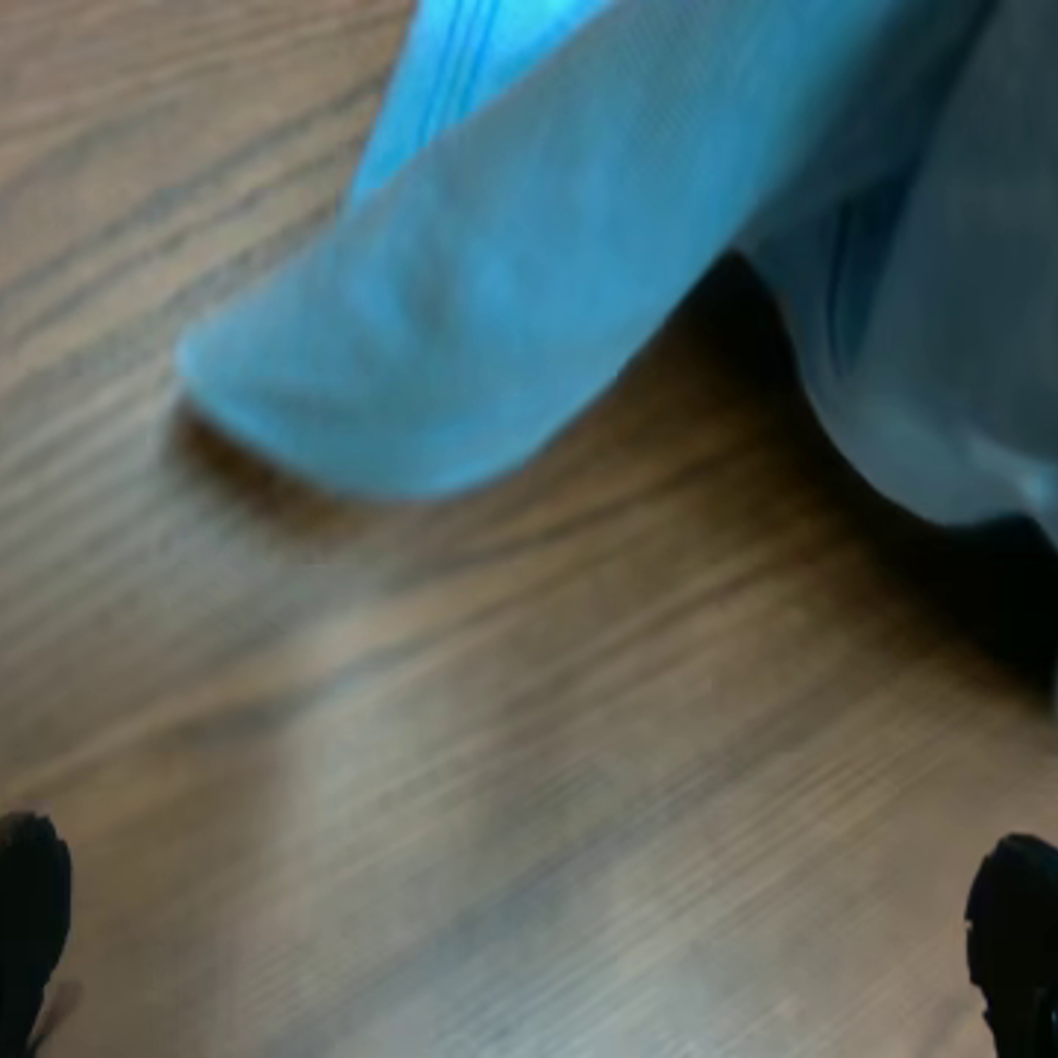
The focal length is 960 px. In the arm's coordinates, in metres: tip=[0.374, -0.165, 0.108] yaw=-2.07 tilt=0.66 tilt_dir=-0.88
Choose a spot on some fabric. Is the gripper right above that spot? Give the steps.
Fabric: pixel (395, 383)
Spot straight below the gripper: (374, 762)
Offset right in the image ≈ -0.003 m
Offset up in the image ≈ 0.074 m
Image right, in the arm's axes = (cos(yaw), sin(yaw)) = (cos(-2.07), sin(-2.07)) = (-0.479, -0.878)
Image up, in the arm's axes = (-sin(yaw), cos(yaw)) = (0.878, -0.479)
Move = offset right · image right + offset up · image up = -0.003 · (-0.479, -0.878) + 0.074 · (0.878, -0.479) = (0.066, -0.033) m
Target = tip + move = (0.374, -0.165) + (0.066, -0.033) = (0.440, -0.198) m
Distance to move = √(0.066² + (-0.033)²) = 0.074 m
Lined up (within 0.02 m)? 0.074 ≥ 0.02, so no
